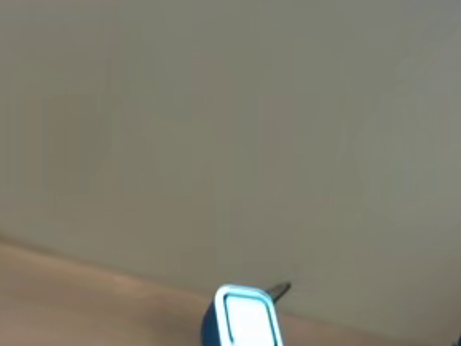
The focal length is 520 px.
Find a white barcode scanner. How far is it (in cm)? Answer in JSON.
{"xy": [243, 343], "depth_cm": 62.5}
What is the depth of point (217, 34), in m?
0.61
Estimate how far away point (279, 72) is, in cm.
63.4
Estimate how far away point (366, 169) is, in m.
0.71
